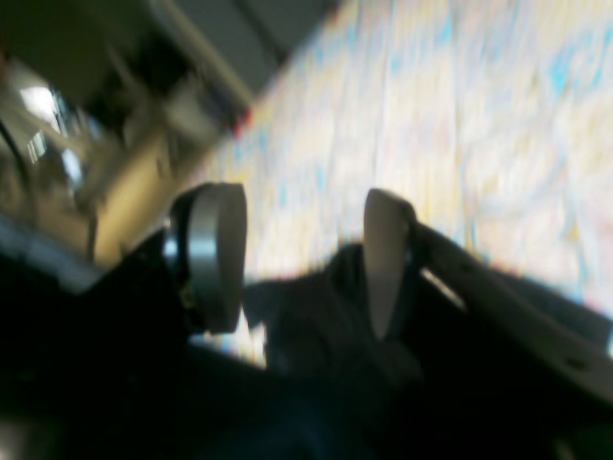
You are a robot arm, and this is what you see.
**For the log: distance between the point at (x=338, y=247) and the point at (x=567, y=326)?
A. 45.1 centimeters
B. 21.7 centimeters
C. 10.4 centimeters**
B

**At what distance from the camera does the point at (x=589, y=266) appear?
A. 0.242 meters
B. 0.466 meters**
A

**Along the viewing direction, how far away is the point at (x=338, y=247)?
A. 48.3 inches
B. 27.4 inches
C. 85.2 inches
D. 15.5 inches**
D

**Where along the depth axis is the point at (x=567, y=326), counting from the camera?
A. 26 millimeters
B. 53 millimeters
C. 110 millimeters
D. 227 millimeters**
D

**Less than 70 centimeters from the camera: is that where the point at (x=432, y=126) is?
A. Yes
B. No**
A

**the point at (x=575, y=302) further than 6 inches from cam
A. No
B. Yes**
B

